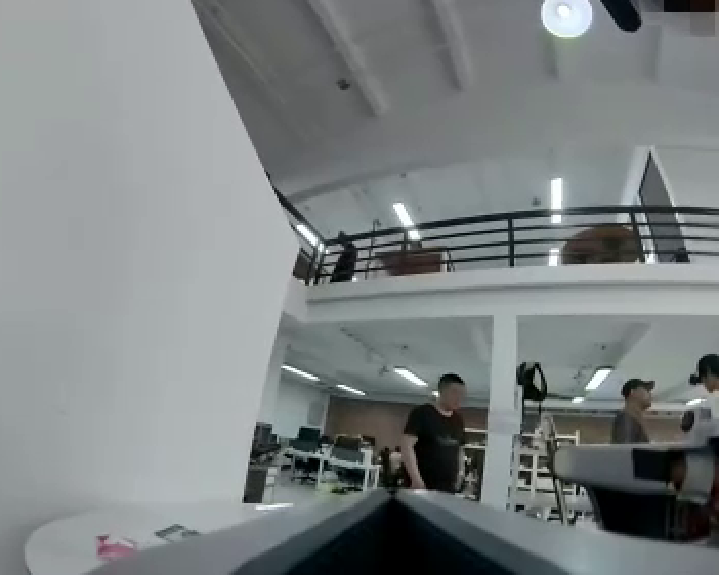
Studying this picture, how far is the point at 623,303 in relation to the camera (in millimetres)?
2254

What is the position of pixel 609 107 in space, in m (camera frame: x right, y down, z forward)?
(3.459, -2.799, 3.483)

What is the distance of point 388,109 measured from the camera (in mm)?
5218

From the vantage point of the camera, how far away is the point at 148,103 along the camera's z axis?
982mm

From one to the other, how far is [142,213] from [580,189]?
6.808 metres

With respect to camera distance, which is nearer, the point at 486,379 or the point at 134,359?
the point at 134,359

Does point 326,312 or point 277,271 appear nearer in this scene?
point 277,271

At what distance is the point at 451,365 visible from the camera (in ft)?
18.063

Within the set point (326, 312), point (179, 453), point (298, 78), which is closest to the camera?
point (179, 453)

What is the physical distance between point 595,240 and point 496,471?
8.804ft

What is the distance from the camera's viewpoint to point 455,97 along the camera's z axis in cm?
473.9

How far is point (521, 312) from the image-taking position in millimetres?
2670

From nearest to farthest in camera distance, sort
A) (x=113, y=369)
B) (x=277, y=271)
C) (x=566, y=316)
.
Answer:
(x=113, y=369), (x=277, y=271), (x=566, y=316)

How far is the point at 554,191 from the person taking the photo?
504.0 centimetres

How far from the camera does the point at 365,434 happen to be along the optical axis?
21.041 ft

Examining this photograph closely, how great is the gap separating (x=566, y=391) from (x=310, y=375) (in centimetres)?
516.5

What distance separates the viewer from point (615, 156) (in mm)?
4364

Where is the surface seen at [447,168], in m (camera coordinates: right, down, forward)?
(1.683, -2.390, 5.934)

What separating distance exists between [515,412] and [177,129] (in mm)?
2884

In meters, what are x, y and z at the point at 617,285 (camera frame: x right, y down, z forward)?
(2.363, -0.115, 2.332)

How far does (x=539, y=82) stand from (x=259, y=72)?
170.40 inches

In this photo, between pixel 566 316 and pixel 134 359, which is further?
pixel 566 316

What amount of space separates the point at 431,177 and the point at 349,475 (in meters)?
6.551
